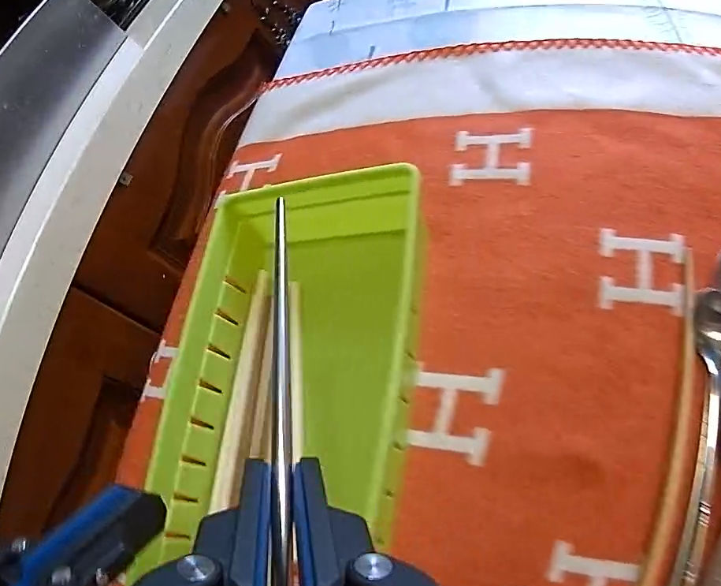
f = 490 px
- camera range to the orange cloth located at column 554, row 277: 22.4 cm.
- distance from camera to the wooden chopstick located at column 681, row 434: 16.6 cm.
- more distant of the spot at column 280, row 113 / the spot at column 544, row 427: The spot at column 280, row 113.
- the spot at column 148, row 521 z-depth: 14.3 cm.
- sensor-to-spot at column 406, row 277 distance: 19.9 cm.
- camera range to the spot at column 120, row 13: 40.7 cm.
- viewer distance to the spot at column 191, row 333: 23.5 cm.
